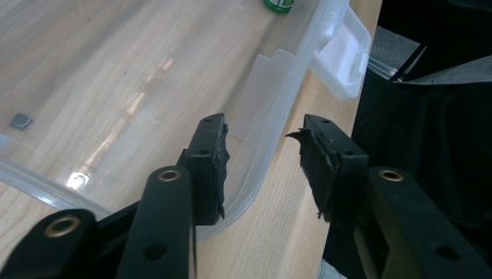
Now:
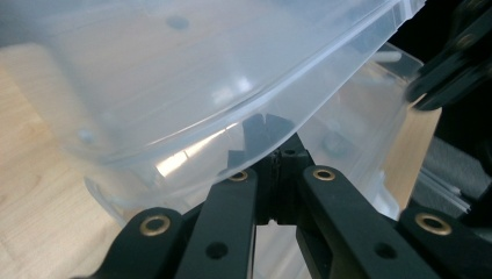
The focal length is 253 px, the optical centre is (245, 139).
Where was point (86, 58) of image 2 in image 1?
out of view
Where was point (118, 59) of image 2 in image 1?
out of view
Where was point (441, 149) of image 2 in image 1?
[381, 34]
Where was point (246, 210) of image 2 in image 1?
on the gripper
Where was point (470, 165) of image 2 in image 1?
[405, 45]
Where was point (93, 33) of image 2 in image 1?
out of view
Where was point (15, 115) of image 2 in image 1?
out of view
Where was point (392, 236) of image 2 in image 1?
on the gripper
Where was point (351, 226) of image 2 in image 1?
on the gripper
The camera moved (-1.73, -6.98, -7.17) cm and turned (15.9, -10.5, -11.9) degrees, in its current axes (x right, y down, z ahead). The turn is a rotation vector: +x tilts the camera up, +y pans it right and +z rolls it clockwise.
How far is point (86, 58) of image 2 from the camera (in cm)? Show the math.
Same point in image 1: out of view, so can't triangulate
Depth ≈ 30.9 cm
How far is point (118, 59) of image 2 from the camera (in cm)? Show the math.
Same point in image 1: out of view, so can't triangulate
Depth ≈ 30.8 cm
